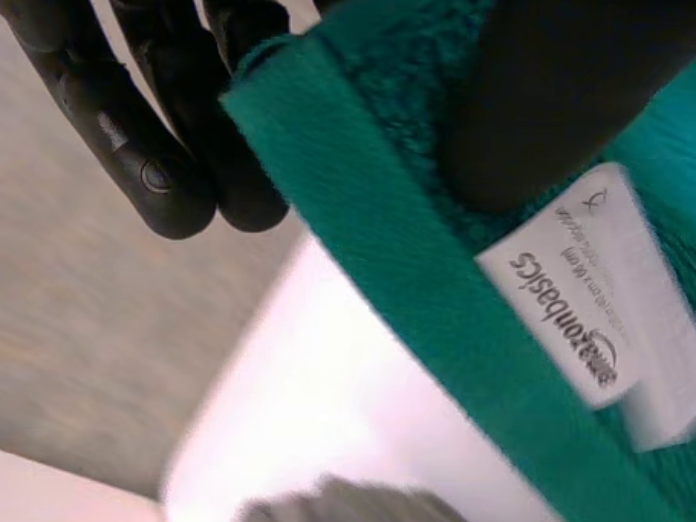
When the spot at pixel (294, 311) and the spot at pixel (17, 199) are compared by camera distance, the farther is the spot at pixel (294, 311).
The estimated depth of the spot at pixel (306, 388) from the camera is 22.8 inches.
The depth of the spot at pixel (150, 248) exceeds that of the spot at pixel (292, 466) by 4.2 inches.
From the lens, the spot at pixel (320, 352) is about 23.2 inches away.
